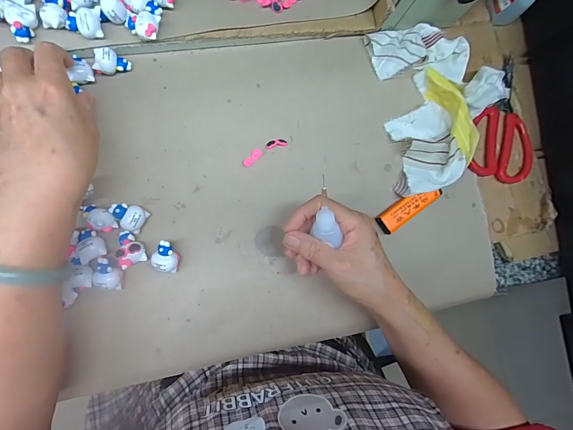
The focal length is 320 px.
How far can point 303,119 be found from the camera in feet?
1.200

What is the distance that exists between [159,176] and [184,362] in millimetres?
194

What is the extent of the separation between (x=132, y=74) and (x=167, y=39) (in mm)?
53

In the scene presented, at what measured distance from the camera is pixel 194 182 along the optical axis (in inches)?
13.10

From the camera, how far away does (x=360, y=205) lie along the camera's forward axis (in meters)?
0.362

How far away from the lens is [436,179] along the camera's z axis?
1.217 ft

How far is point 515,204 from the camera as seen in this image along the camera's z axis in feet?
1.348

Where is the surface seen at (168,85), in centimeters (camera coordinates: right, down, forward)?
(-13.0, -14.2, 33.9)

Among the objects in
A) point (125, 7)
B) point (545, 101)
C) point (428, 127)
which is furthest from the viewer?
point (545, 101)

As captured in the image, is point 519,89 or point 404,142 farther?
point 519,89

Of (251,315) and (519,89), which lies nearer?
(251,315)

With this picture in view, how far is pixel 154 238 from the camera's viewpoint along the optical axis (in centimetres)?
31.8

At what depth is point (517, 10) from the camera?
41.5cm

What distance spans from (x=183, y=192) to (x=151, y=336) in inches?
5.85

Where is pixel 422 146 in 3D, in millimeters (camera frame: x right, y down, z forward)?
(148, -76, 362)

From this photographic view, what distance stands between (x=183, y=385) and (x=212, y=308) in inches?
3.96

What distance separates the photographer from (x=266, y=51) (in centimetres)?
36.5

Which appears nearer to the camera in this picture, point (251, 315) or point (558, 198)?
point (251, 315)

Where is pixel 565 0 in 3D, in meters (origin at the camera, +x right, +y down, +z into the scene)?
(0.326, -0.252, 0.396)

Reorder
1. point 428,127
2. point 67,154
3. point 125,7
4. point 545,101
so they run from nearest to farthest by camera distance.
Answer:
point 67,154, point 125,7, point 428,127, point 545,101

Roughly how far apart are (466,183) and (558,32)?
20.7 centimetres

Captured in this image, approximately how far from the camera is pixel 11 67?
0.755ft

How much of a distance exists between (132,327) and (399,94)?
39.1cm
